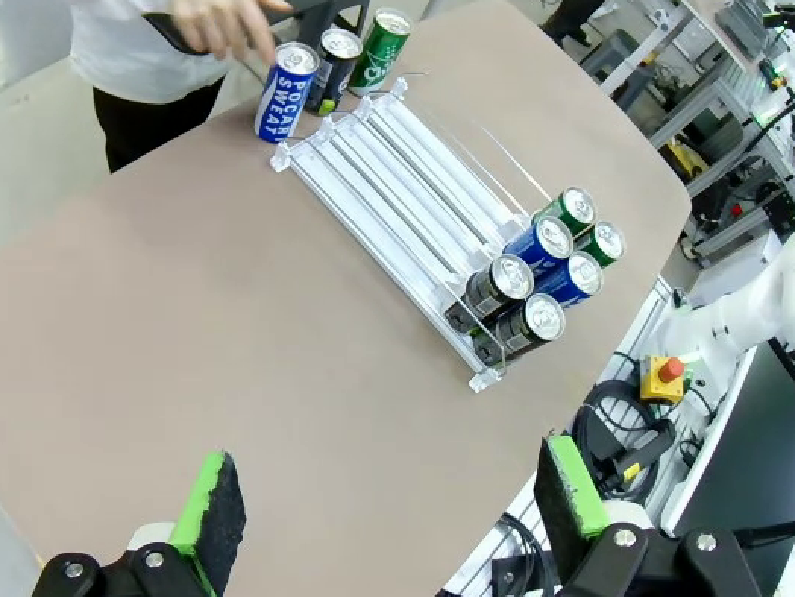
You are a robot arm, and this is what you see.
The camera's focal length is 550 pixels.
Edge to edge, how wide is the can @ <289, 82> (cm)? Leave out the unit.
5.0
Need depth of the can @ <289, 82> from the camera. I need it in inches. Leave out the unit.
22.7
